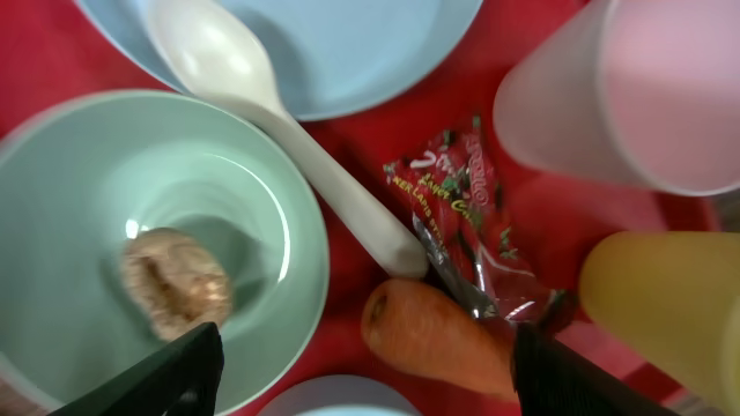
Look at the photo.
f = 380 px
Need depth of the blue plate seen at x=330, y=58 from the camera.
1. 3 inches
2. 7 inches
2.

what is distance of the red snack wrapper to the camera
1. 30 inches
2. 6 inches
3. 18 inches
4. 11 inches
2.

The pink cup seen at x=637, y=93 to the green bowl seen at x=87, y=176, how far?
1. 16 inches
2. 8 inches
2.

